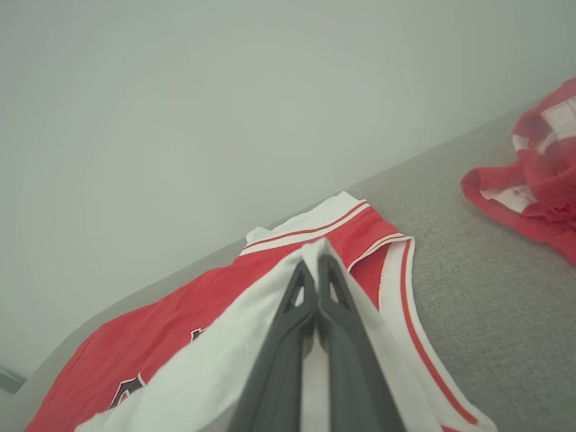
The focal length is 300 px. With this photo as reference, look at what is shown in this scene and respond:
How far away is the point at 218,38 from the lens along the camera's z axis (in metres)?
0.478

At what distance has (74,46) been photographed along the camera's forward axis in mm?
492

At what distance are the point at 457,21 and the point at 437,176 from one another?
29.2 cm

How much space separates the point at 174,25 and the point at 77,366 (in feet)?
1.577

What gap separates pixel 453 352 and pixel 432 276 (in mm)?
53

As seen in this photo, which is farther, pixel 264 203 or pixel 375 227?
pixel 264 203

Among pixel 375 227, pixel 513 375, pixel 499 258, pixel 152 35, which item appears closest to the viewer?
pixel 513 375

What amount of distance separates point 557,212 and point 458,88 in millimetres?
393

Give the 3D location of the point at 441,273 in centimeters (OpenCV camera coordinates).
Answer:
(9.7, 3.7, 18.0)

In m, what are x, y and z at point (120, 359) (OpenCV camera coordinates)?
(-0.173, 0.148, 0.306)

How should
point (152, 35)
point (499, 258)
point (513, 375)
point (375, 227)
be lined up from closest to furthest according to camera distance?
point (513, 375), point (499, 258), point (375, 227), point (152, 35)

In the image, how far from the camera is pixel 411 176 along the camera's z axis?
316 millimetres

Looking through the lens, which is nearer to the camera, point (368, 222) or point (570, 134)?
point (570, 134)

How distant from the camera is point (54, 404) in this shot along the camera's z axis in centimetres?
31.2

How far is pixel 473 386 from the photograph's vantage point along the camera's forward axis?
12.2 centimetres

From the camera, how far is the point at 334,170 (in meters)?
0.566

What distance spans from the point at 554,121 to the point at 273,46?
42.7 centimetres

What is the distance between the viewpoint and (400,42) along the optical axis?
45.1 centimetres

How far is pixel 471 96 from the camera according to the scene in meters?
0.459

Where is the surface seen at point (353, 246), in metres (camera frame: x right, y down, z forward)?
(0.055, 0.026, 0.247)

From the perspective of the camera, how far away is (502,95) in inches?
17.64

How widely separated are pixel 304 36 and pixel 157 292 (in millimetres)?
457

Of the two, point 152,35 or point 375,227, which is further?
point 152,35
